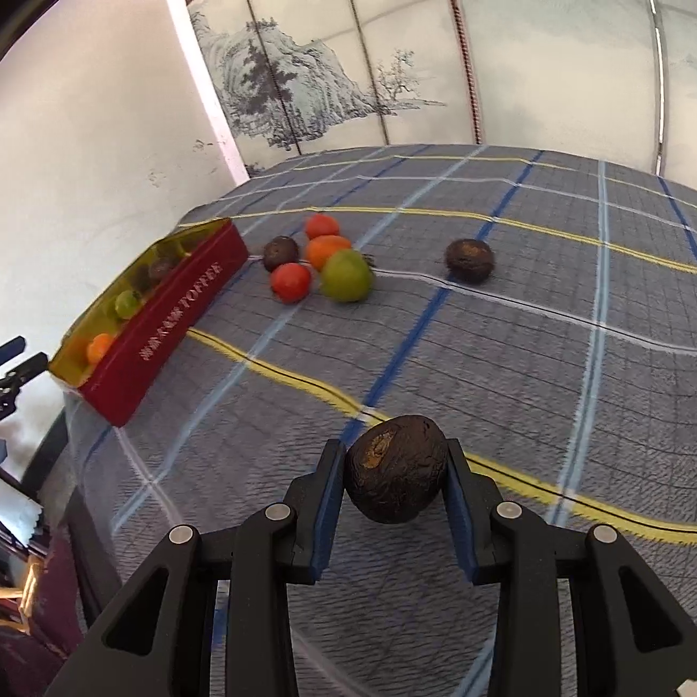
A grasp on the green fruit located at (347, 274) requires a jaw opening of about 1.4 in.
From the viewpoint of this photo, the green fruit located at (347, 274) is 8.2 in away.
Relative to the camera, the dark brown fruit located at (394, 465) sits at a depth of 3.9 in.
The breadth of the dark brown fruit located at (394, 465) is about 1.5 in.
